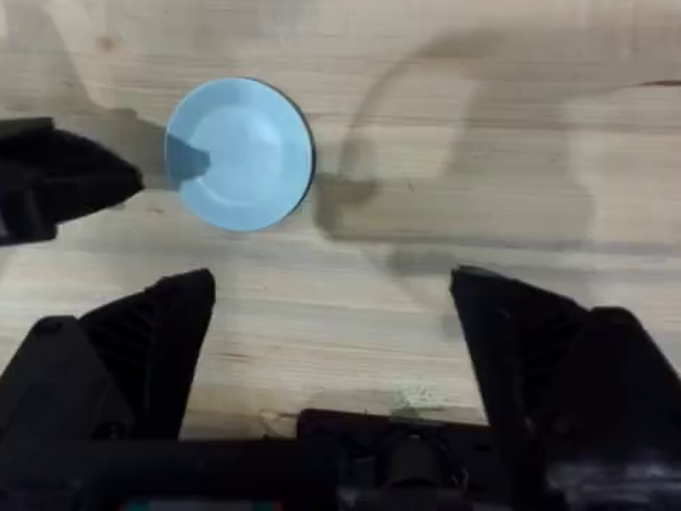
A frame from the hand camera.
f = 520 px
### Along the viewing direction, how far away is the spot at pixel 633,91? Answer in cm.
Maybe 35.2cm.

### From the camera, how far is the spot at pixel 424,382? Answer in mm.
I'd say 432mm.

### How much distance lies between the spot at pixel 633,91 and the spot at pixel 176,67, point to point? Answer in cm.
Around 32.3cm, point to point.

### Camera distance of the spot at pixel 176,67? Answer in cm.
About 38.3cm.

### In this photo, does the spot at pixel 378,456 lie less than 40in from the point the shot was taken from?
yes

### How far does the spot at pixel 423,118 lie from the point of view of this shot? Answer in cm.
37.3cm, roughly.

